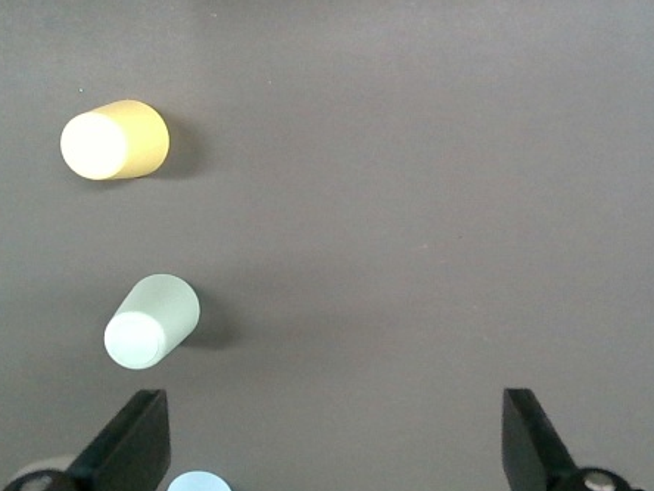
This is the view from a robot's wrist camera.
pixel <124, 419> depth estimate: 5 in
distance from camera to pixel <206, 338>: 24 in
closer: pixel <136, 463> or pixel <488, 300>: Pixel <136, 463>
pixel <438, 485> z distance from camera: 26 in
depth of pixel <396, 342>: 24 in
